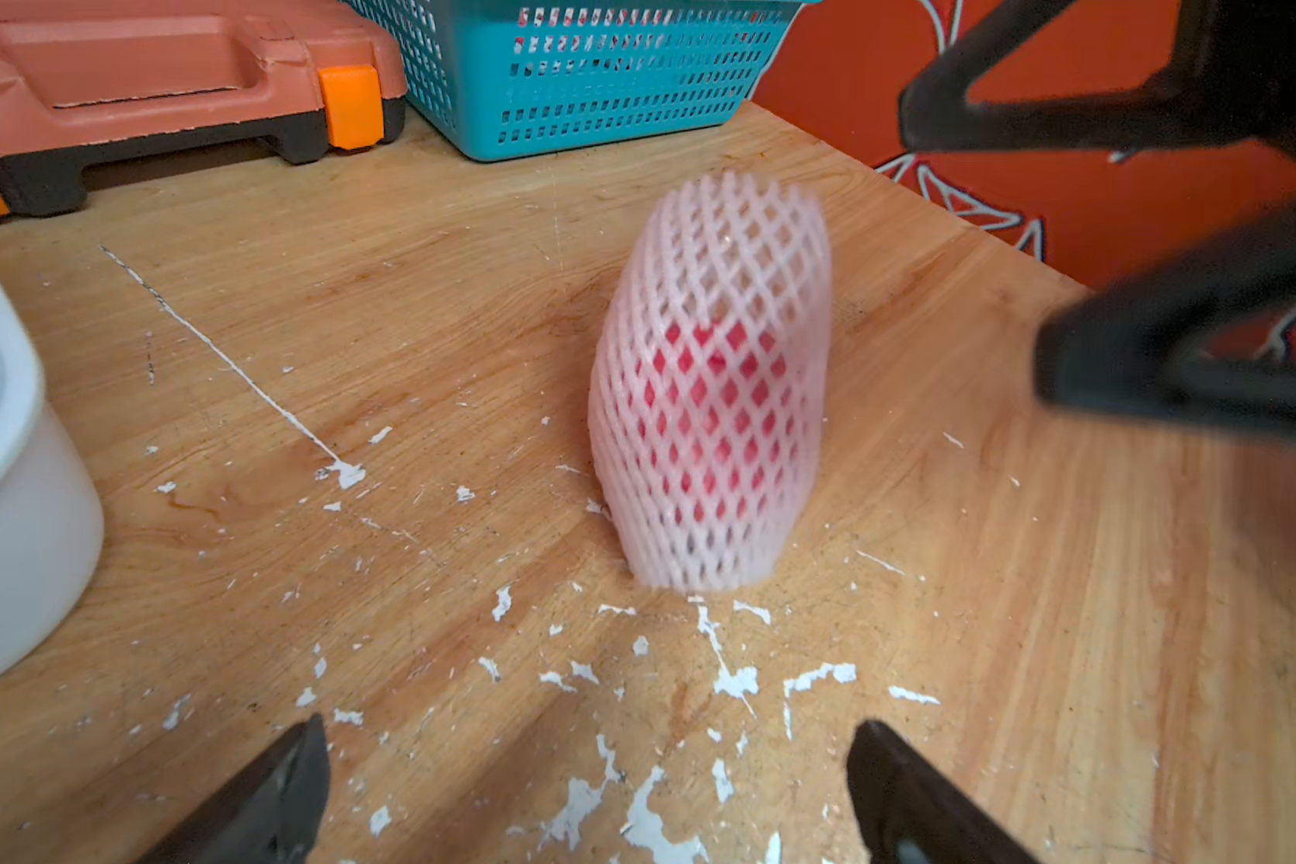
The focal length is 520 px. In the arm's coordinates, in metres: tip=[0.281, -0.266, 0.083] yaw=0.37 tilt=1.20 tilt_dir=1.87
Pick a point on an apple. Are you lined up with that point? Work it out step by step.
Apple: pixel (717, 405)
Spot straight below the gripper: (549, 814)
Offset right in the image ~ 0.036 m
Offset up in the image ~ 0.086 m
Image right, in the arm's axes = (cos(yaw), sin(yaw)) = (cos(0.37), sin(0.37)) = (0.932, 0.362)
Image up, in the arm's axes = (-sin(yaw), cos(yaw)) = (-0.362, 0.932)
Move = offset right * image right + offset up * image up = 0.036 * (0.932, 0.362) + 0.086 * (-0.362, 0.932) = (0.002, 0.093) m
Target = tip + move = (0.281, -0.266) + (0.002, 0.093) = (0.283, -0.173) m
Length of the move = sqrt(0.002**2 + 0.093**2) = 0.093 m
Lined up (within 0.02 m)? 0.093 >= 0.02, so no
